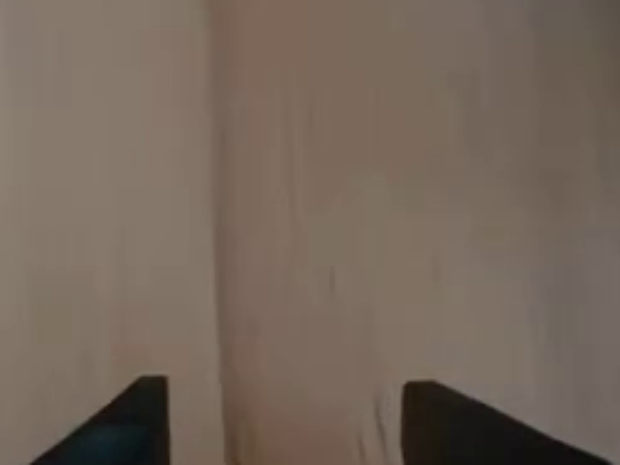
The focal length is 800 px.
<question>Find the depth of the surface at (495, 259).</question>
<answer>171mm</answer>
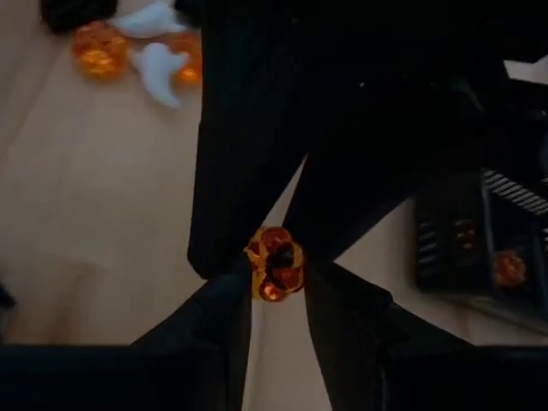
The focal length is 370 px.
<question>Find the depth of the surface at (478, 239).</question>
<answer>175mm</answer>
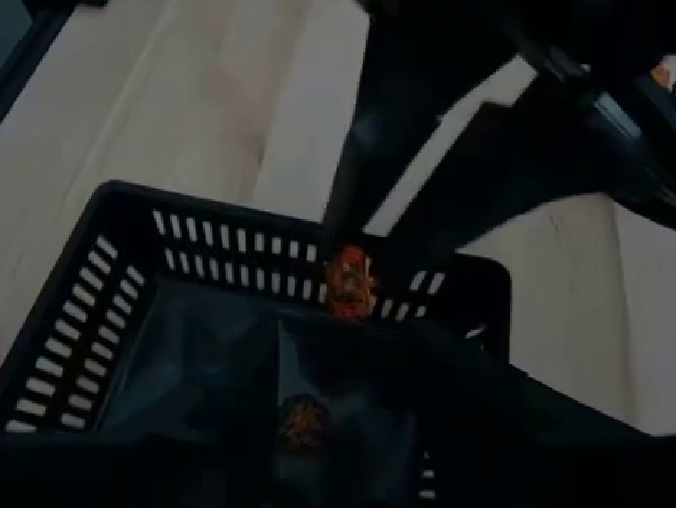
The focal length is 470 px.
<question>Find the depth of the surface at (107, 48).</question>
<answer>270mm</answer>
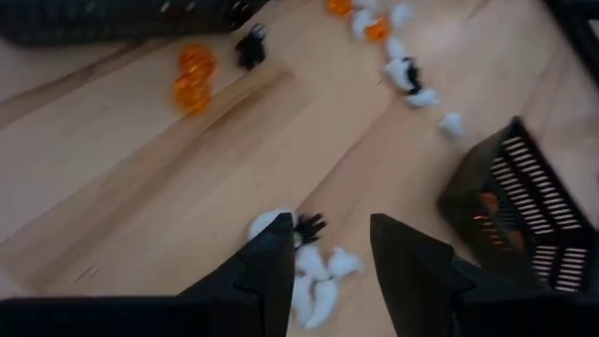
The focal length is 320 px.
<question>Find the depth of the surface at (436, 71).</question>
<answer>334mm</answer>
